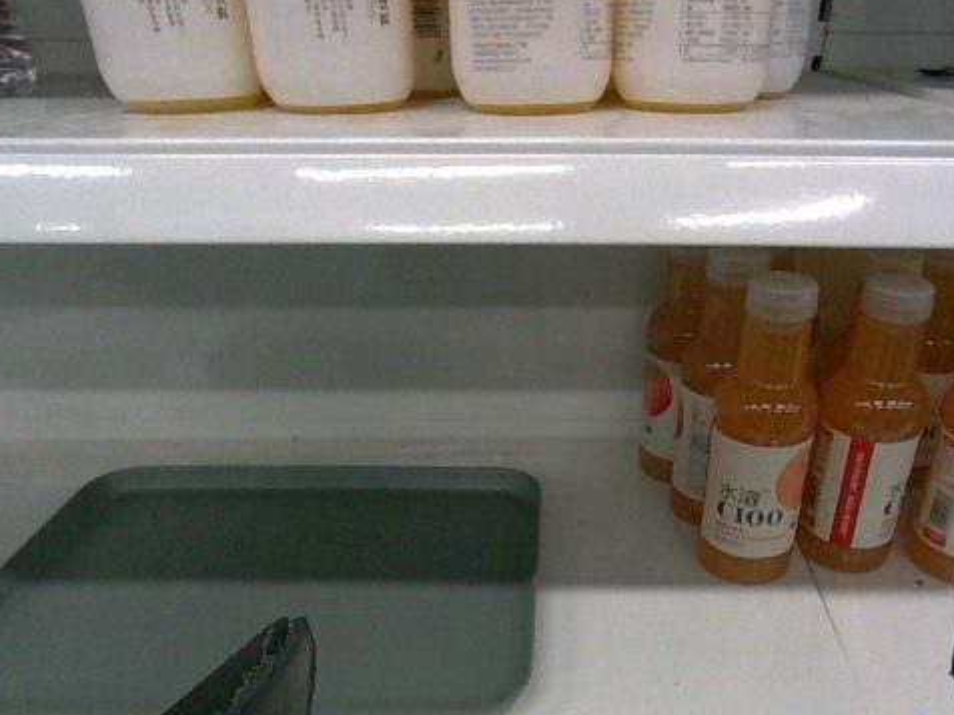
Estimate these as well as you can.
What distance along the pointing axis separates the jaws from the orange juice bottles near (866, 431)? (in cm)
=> 36.2 centimeters more.
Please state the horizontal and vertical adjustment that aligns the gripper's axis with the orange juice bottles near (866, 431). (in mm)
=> It's 172 millimeters to the right and 163 millimeters down in the gripper's frame.
